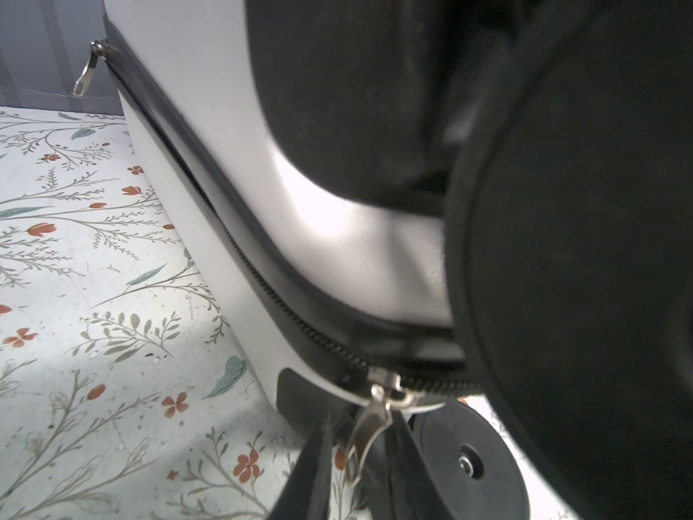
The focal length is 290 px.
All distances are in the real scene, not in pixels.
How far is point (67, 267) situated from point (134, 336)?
77 mm

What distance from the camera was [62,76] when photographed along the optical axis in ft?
1.258

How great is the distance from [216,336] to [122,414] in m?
0.057

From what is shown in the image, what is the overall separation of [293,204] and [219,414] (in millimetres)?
135

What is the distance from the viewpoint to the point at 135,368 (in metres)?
0.168

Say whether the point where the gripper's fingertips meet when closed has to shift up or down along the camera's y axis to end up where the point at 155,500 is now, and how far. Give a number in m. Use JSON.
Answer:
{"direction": "down", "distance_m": 0.046}

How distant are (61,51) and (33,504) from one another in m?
0.468

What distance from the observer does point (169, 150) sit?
157 millimetres

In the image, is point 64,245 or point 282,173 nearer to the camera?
point 282,173

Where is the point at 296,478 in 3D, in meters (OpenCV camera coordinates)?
(-0.011, 0.047, 0.067)

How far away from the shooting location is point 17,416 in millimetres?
141

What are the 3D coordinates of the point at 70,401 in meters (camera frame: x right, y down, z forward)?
(-0.136, 0.065, 0.150)

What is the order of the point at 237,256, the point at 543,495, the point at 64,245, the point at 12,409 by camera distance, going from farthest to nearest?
the point at 64,245 → the point at 543,495 → the point at 12,409 → the point at 237,256

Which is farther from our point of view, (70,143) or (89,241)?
(70,143)

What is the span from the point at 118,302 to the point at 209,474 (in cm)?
12.2

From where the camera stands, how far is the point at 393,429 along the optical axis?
8.2cm

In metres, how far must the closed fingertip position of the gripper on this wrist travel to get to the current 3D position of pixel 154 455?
0.110

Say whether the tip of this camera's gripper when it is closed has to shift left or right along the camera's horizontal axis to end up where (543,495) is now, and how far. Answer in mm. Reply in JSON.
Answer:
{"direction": "right", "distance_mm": 110}

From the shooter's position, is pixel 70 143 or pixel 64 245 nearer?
pixel 64 245

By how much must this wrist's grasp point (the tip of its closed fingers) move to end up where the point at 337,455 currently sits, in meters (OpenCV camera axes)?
(-0.008, 0.046, 0.061)

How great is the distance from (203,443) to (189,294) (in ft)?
0.323

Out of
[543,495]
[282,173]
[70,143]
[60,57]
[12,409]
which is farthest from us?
[60,57]

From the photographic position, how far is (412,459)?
0.234ft

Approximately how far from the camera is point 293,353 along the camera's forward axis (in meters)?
0.105

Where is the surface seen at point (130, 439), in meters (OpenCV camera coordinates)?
(-0.103, 0.080, 0.143)

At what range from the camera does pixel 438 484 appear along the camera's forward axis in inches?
4.45

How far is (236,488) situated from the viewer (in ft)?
0.452
